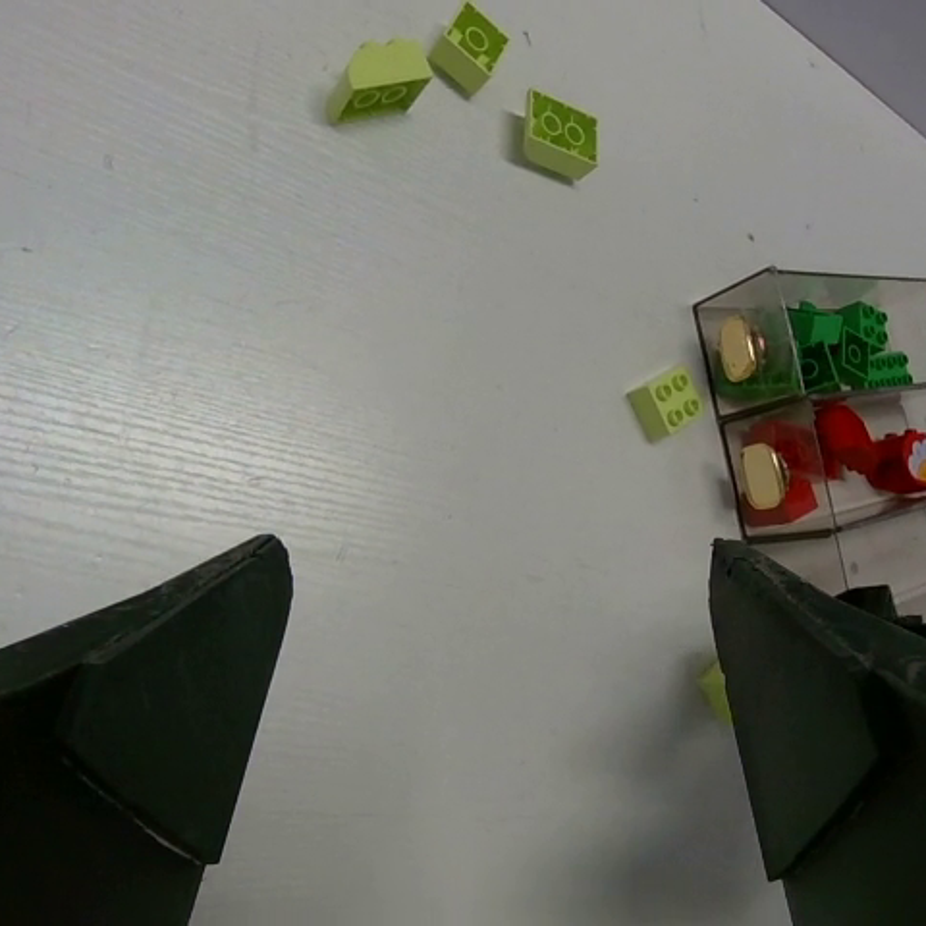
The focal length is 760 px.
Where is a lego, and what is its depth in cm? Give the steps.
Pixel: (386, 78)
Edge pixels: (369, 43), (383, 115)
Span in pixels = √((383 − 369)² + (115 − 43)²) = 73 px
Actual span ≈ 3.5 cm
Distance from the camera = focal length × actual span / span in pixels = 760 × 3.5 / 73 = 36.4 cm
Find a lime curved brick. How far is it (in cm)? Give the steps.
Pixel: (562, 134)
Edge pixels: (526, 123), (597, 153)
Span in pixels = √((597 − 526)² + (153 − 123)²) = 77 px
Actual span ≈ 4.5 cm
Distance from the camera = focal length × actual span / span in pixels = 760 × 4.5 / 77 = 44.4 cm
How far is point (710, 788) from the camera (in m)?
0.44
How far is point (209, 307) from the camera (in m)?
0.33
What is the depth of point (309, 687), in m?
0.32
